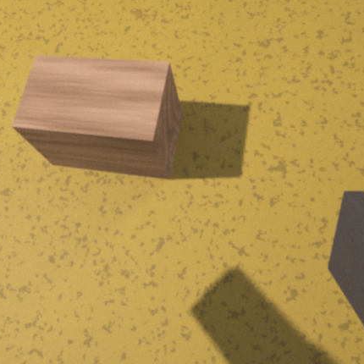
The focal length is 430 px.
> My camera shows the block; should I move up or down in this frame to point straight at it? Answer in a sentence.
Head up to aim at the block.
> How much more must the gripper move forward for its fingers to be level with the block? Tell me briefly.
Roughly 2.6 inches.
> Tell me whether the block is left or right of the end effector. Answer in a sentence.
I'm going with left.
